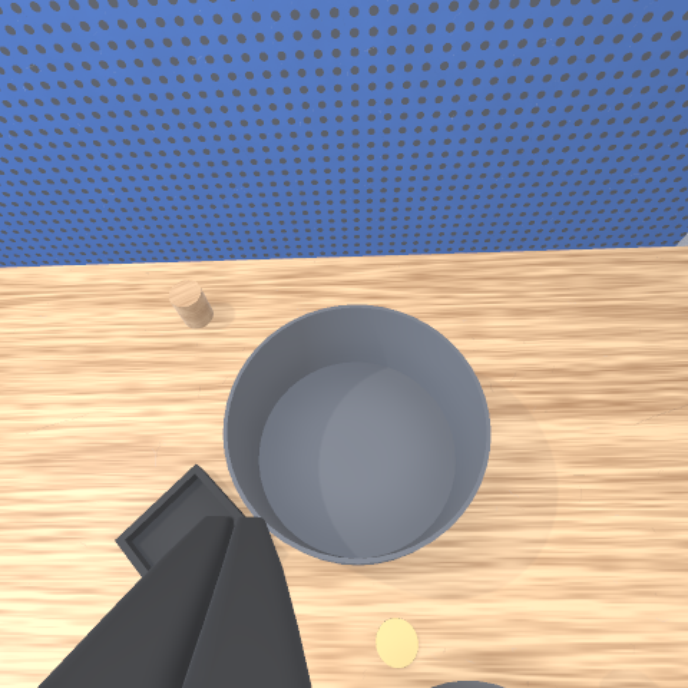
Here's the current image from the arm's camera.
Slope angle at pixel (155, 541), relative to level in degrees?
0 degrees
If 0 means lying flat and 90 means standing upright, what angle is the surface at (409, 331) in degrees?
89 degrees
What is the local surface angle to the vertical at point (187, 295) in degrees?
89 degrees
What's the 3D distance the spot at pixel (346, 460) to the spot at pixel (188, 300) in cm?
15.4 cm
